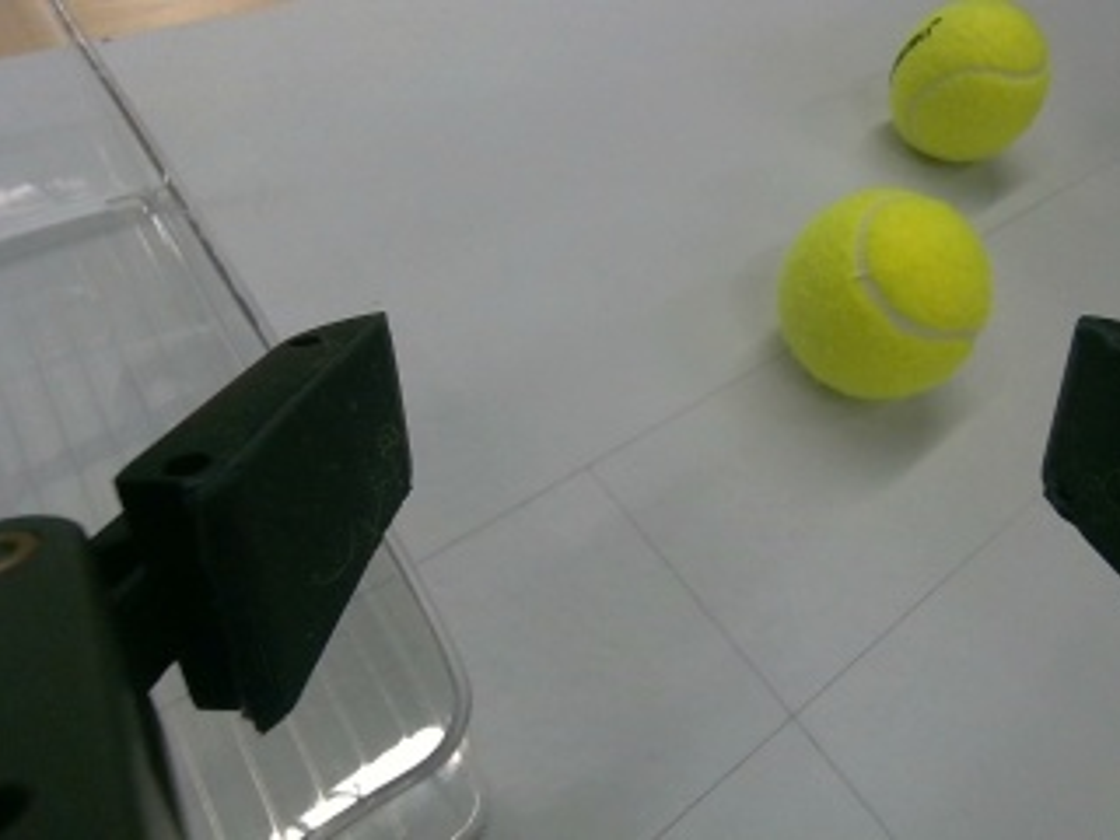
Q: Does the tennis ball seen at (887, 285) stretch wider than 4 in? (yes/no)
A: no
Q: depth of the tennis ball seen at (887, 285)
Tell me briefly.
A: Around 8.5 in.
